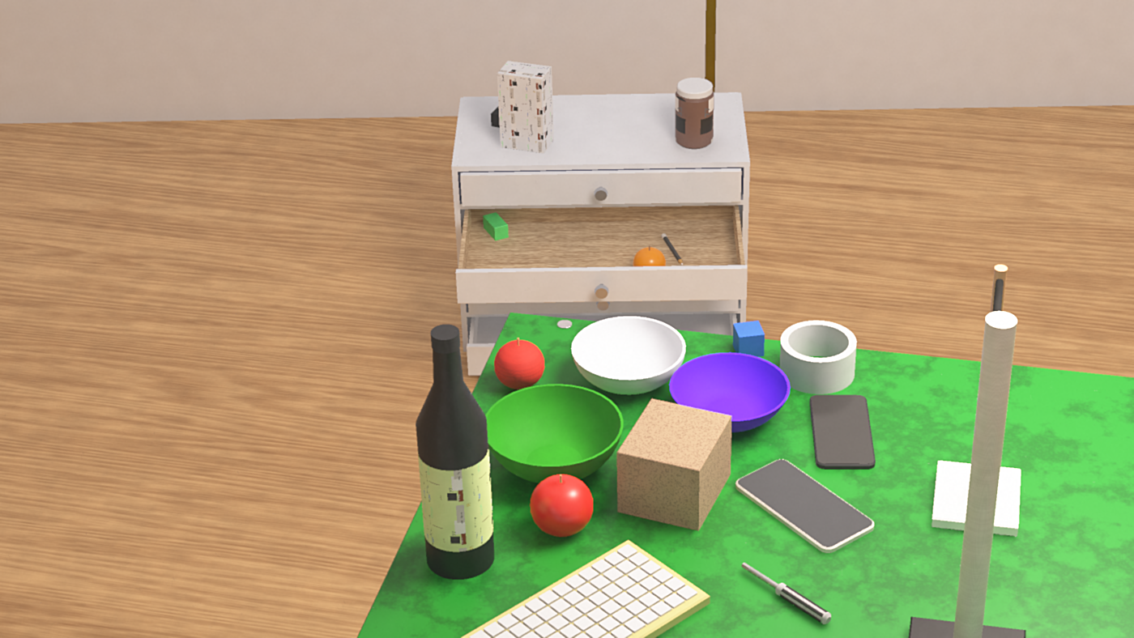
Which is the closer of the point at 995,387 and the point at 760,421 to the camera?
the point at 995,387

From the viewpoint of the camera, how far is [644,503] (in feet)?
7.583

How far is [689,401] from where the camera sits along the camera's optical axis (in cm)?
249.4

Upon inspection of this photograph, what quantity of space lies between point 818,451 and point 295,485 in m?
1.729

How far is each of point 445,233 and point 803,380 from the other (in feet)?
7.508

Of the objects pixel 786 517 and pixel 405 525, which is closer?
pixel 786 517

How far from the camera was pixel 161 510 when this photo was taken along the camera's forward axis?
3867mm

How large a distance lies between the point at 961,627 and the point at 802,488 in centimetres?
31.7

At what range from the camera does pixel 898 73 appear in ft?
16.829

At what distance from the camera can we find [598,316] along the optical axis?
4374mm

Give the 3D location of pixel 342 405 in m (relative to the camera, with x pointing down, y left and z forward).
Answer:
(0.175, 0.457, 4.144)

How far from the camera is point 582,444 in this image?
95.88 inches

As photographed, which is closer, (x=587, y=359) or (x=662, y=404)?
(x=662, y=404)

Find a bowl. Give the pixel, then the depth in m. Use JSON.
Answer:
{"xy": [553, 431], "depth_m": 2.452}

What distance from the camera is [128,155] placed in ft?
16.668

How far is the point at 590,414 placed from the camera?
96.21 inches

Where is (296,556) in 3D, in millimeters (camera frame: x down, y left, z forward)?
(436, 497, 3741)

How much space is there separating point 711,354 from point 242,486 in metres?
1.637
